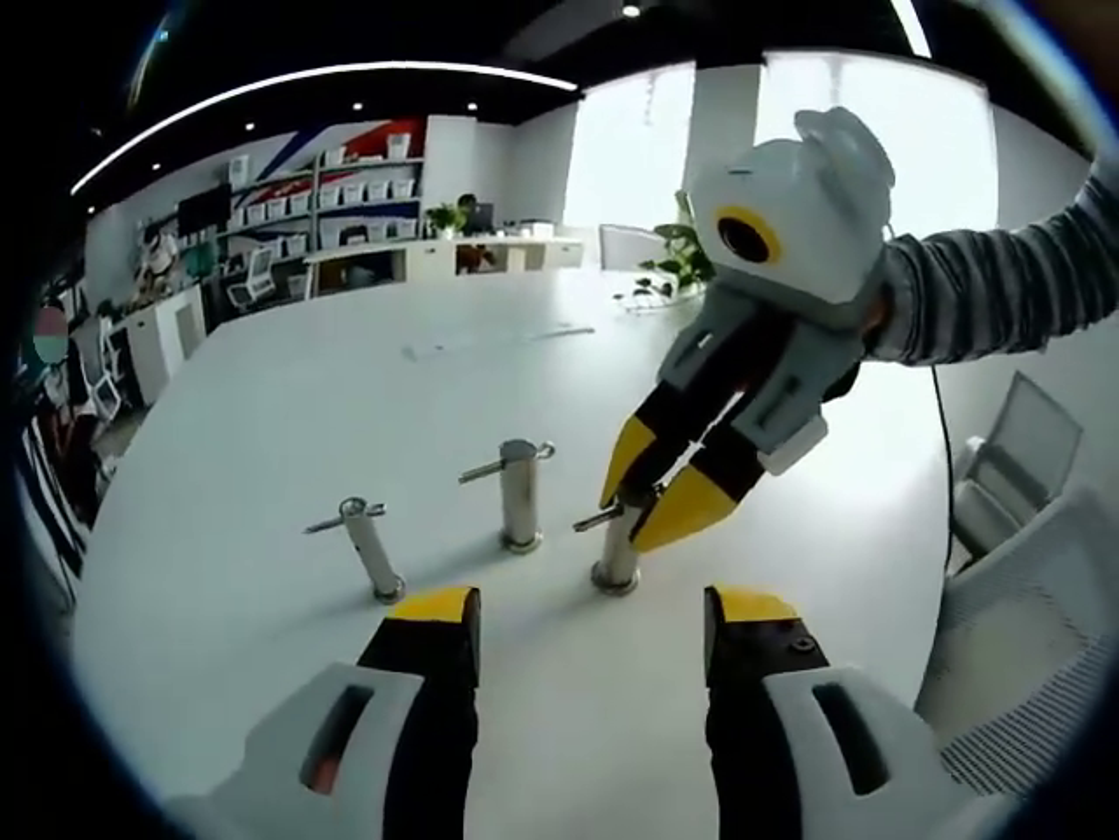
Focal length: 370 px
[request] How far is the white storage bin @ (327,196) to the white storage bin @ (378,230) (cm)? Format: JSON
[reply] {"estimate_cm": 91.0}
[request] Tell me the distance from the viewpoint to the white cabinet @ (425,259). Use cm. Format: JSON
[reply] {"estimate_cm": 242.2}
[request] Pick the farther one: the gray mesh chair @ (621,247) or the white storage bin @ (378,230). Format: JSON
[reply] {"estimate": "white storage bin"}
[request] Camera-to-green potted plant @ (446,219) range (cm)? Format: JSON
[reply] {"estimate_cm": 275.9}
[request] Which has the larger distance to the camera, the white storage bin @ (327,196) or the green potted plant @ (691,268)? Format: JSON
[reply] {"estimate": "white storage bin"}
